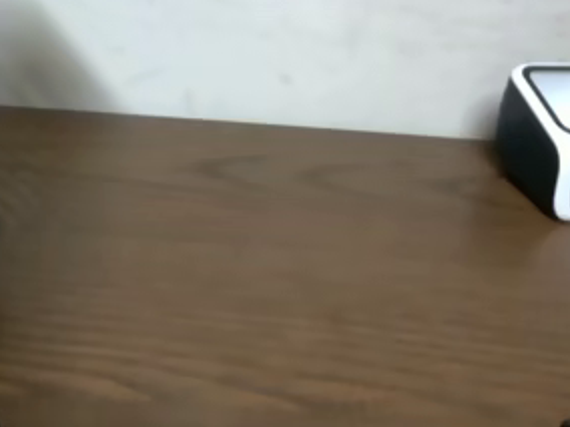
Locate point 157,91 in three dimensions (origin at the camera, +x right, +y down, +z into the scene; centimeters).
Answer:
(-11.8, -11.3, 60.4)

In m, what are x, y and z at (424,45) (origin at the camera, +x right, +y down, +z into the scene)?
(0.123, -0.149, 0.582)

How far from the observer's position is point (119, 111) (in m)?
0.610

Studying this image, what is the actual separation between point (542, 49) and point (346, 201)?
0.798ft

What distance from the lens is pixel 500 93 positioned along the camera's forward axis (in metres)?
0.603

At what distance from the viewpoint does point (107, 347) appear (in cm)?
34.4

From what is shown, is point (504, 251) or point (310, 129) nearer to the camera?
point (504, 251)

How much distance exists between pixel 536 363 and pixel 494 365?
25mm

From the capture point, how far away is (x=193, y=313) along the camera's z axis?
37.4 centimetres

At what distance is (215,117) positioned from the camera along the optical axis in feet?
2.009

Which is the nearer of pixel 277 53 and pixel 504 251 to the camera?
pixel 504 251

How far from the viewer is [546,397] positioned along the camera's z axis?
33.8 cm

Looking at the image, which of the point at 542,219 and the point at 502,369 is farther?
the point at 542,219

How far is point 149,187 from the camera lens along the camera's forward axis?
49.3 centimetres

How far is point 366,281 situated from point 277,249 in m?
0.063

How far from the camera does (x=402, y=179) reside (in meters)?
0.536

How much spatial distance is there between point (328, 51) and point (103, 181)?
9.10 inches

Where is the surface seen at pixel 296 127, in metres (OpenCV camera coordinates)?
(0.010, -0.081, 0.615)

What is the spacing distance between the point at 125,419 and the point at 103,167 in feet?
0.854

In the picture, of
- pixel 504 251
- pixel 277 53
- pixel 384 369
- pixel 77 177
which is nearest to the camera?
pixel 384 369

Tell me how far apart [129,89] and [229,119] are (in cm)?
9.7

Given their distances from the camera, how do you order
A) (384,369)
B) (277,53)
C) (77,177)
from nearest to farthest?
1. (384,369)
2. (77,177)
3. (277,53)

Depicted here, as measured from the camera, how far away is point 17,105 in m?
0.607
